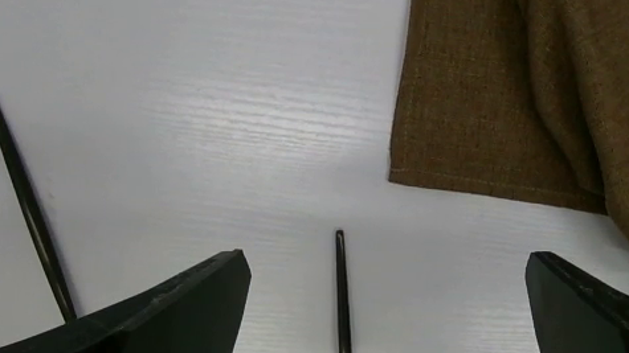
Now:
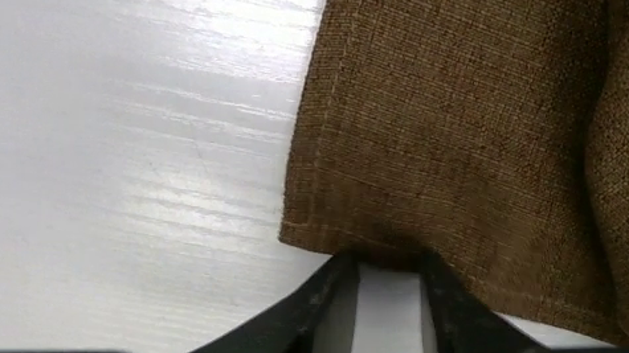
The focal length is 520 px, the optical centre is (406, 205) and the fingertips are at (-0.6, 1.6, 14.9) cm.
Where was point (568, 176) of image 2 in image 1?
[532, 121]
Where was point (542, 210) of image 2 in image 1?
[522, 140]
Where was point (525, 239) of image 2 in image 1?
[515, 157]
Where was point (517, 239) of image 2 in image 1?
[511, 158]
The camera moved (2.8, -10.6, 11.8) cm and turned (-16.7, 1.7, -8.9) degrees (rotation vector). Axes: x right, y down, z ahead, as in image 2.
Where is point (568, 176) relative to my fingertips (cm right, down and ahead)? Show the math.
In image 1: (532, 121)
Lens distortion: small
Without the rotation = (532, 121) rotated by (16.7, -1.7, 8.9) degrees = (551, -23)
Shift in y = -23 - 176 = -199 px
Pixels from centre = -23 - 205 = -228 px
Depth = (focal length * move down - pixels from centre * move ahead) / shift = (520 * (-10.6) - (-228) * 11.8) / (-199) = (-5512 - (-2690.4)) / (-199) = -2821.6 / (-199) = 14.2 cm
Right of the camera = (x - centre x) * depth / focal length = (568 - 406) * 14.2 / 520 = 4.4 cm
Down from the camera = (y - centre y) * depth / focal length = (176 - 205) * 14.2 / 520 = -0.8 cm
From the fingertips = (right, down, depth) - fingertips = (4.4, -0.8, 14.2) - (-0.6, 1.6, 14.9) = (5.0, -2.4, -0.7) cm
Between the fingers? no
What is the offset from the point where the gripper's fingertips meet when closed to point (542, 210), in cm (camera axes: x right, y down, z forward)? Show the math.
In image 1: (522, 140)
Lens distortion: small
Without the rotation = (522, 140) rotated by (16.7, -1.7, 8.9) degrees = (536, -3)
Shift in y = -3 - 210 = -213 px
Pixels from centre = -3 - 205 = -208 px
Depth = (focal length * move down - pixels from centre * move ahead) / shift = (520 * (-10.6) - (-208) * 11.8) / (-213) = (-5512 - (-2454.4)) / (-213) = -3057.6 / (-213) = 14.4 cm
Right of the camera = (x - centre x) * depth / focal length = (542 - 406) * 14.4 / 520 = 3.8 cm
Down from the camera = (y - centre y) * depth / focal length = (210 - 205) * 14.4 / 520 = 0.1 cm
From the fingertips = (right, down, depth) - fingertips = (3.8, 0.1, 14.4) - (-0.6, 1.6, 14.9) = (4.4, -1.5, -0.5) cm
Between the fingers? maybe
